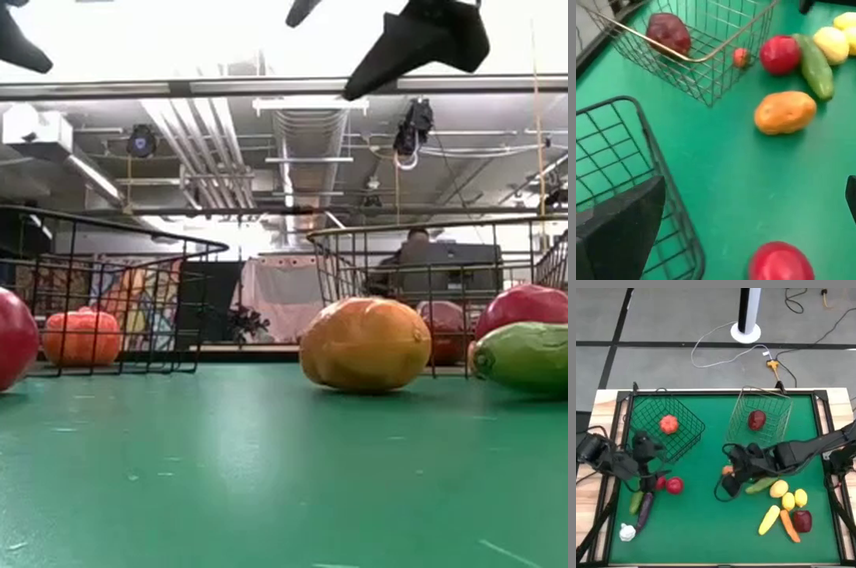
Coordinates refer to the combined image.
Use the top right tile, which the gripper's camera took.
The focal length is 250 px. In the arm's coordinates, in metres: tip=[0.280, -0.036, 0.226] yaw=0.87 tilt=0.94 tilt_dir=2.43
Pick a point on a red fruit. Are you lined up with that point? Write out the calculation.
Red fruit: pixel (779, 260)
Where the gripper would land if it went straight down: (740, 265)
Offset right in the picture ≈ 0.038 m
Offset up in the picture ≈ -0.003 m
Picture right, in the arm's axes = (cos(yaw), sin(yaw)) = (cos(0.87), sin(0.87)) = (0.645, 0.764)
Picture up, in the arm's axes = (-sin(yaw), cos(yaw)) = (-0.764, 0.645)
Move = offset right * picture right + offset up * picture up = 0.038 * (0.645, 0.764) + (-0.003) * (-0.764, 0.645) = (0.027, 0.027) m
New position = tip + move = (0.280, -0.036) + (0.027, 0.027) = (0.307, -0.009) m
Distance to move = sqrt(0.027^2 + 0.027^2) = 0.038 m
Lined up (within 0.02 m)? 0.038 >= 0.02, so no
